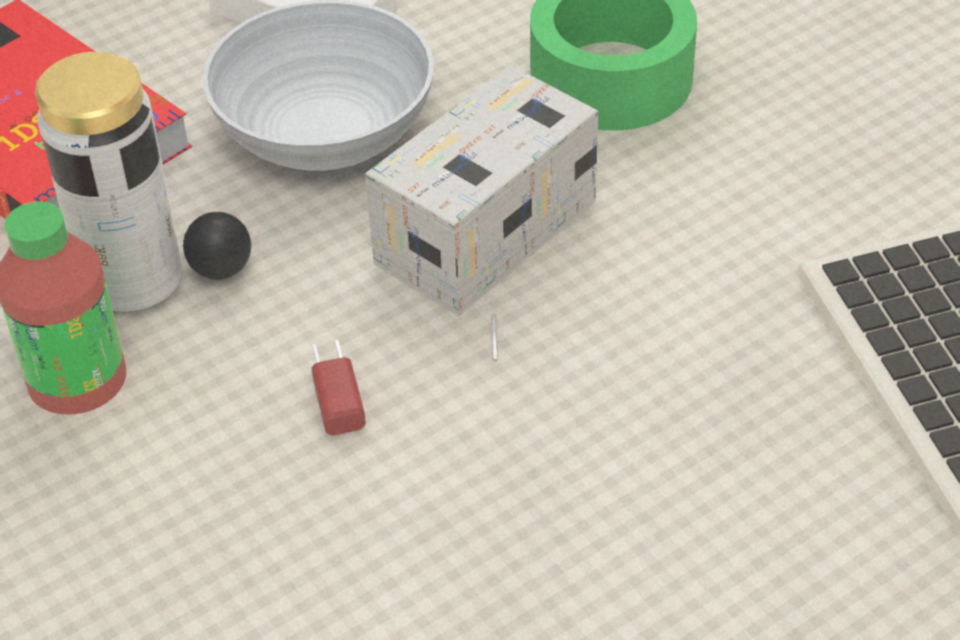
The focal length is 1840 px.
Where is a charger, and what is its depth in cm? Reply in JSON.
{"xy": [338, 394], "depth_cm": 99.1}
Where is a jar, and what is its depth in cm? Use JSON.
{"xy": [110, 174], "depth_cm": 98.2}
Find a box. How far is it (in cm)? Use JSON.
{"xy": [482, 188], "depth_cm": 102.1}
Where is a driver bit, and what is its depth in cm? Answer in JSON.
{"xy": [494, 337], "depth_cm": 103.9}
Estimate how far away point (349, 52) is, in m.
1.193
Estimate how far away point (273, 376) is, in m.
1.027
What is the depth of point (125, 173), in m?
0.986
